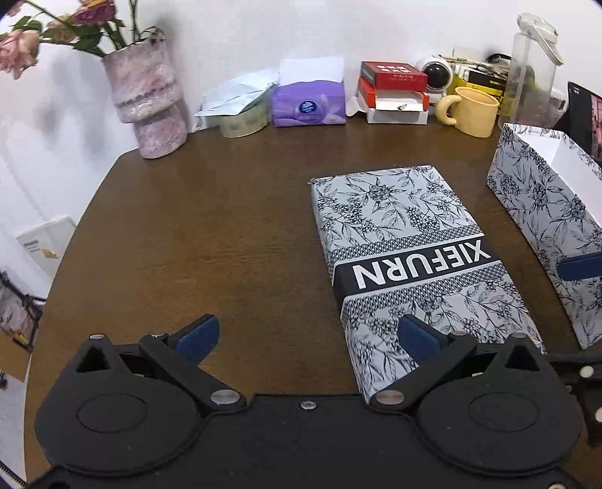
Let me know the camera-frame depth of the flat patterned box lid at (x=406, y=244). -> about 23.9 centimeters
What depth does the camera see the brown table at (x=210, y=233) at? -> about 32.4 centimeters
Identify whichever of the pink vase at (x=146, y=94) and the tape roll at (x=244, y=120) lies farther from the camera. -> the tape roll
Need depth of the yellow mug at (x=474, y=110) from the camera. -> about 40.0 centimeters
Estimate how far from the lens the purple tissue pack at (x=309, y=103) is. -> about 44.1 centimeters
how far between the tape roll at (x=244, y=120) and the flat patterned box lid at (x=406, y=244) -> about 37.3 centimeters
